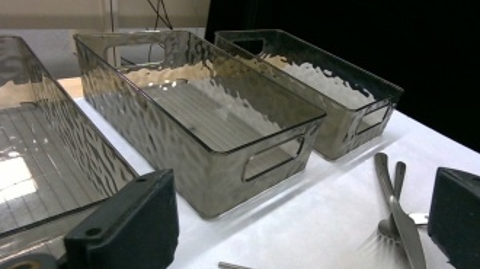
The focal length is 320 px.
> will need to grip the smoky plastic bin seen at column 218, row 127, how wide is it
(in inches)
10.7 inches
